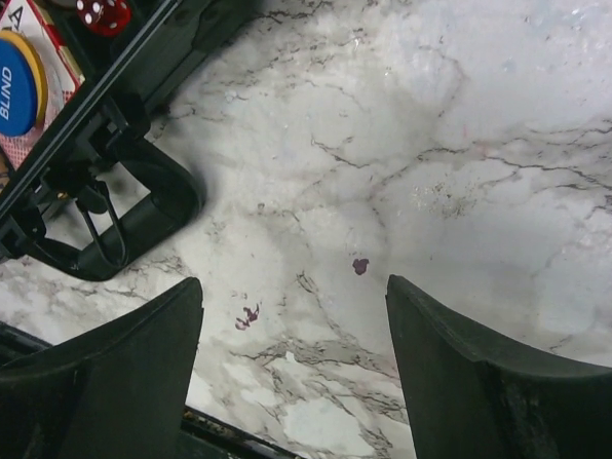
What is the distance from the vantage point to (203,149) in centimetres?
21.9

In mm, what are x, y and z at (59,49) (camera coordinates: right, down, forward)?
(-126, -92, 205)

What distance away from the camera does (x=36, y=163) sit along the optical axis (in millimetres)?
204

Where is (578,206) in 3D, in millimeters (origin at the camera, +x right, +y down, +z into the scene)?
(103, -9, 149)

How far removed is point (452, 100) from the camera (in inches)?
6.23

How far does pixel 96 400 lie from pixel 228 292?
0.167 m

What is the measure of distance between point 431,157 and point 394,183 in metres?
0.019

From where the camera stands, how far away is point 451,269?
0.178m

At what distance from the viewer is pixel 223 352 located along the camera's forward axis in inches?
10.17

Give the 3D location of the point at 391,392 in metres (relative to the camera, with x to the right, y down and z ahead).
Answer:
(0.045, 0.086, 0.210)

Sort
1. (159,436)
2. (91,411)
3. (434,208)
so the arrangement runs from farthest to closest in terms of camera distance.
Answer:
(434,208)
(159,436)
(91,411)

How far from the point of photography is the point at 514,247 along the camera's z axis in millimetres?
163

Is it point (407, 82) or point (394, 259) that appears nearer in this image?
point (407, 82)

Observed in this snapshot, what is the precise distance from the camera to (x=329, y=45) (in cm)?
17.4

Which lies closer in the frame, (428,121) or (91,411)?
(91,411)

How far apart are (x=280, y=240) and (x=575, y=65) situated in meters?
0.146

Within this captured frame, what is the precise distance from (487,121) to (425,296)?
3.14 inches

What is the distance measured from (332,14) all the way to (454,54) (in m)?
0.054

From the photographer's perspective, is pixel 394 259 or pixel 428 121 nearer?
pixel 428 121

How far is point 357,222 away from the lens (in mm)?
191

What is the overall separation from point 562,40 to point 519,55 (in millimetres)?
14

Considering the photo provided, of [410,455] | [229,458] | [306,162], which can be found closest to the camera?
[306,162]

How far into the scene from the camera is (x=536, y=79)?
14.4 centimetres
